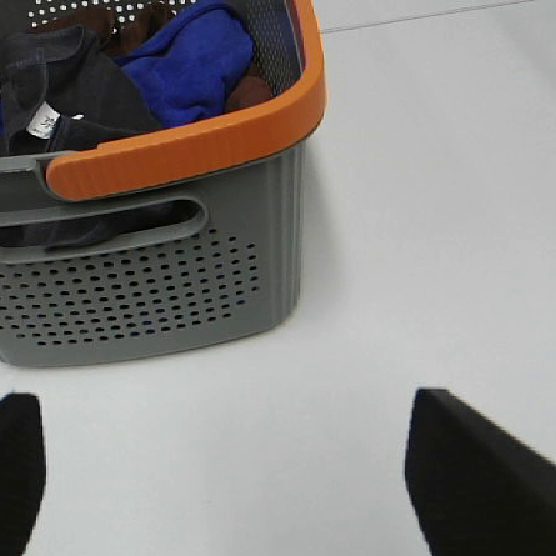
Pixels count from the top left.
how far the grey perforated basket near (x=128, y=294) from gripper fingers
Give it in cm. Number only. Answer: 26.1
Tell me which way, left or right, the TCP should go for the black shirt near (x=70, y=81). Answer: left
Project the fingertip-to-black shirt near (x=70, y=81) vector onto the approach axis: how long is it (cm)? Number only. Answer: 42.9
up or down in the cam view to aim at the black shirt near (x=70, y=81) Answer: up
